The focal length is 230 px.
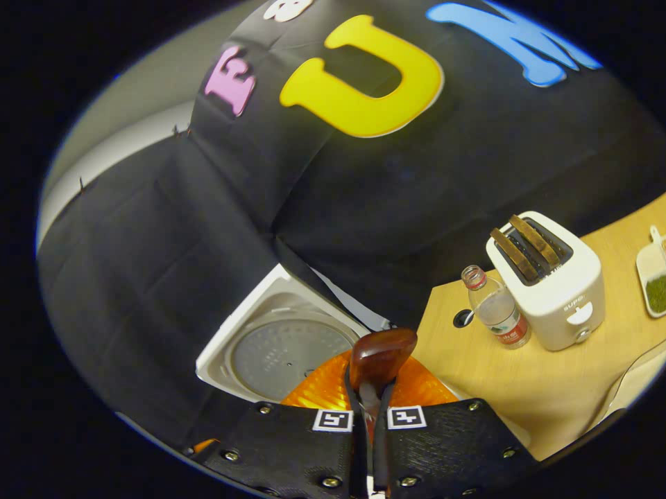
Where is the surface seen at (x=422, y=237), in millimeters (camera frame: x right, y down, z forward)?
(210, -34, 497)

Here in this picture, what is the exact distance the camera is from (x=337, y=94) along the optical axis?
0.348m

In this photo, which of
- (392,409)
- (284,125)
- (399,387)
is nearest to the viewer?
(392,409)

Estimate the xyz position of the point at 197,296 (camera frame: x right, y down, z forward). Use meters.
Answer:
(-0.547, 0.205, 0.745)

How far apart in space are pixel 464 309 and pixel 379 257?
0.875 ft

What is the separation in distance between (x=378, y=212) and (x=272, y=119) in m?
0.404

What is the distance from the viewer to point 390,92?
299mm

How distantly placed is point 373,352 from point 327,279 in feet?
2.041

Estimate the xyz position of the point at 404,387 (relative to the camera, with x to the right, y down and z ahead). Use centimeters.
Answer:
(3.2, 7.5, 8.3)

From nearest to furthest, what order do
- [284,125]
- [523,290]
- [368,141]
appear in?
[523,290] → [368,141] → [284,125]

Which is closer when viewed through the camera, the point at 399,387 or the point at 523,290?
the point at 399,387

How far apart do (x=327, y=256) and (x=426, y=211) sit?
0.301 meters

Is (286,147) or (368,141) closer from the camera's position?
(368,141)

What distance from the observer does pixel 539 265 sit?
18.6cm

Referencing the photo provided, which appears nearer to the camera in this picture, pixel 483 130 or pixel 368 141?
pixel 483 130

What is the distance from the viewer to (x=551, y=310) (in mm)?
143

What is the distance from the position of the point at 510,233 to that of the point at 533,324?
0.159m

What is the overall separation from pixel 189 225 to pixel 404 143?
2.673 ft

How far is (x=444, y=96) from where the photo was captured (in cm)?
25.9

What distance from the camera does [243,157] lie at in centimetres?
55.9

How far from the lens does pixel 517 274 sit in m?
0.218

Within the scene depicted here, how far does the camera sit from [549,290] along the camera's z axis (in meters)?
0.156

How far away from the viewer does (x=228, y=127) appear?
528 mm
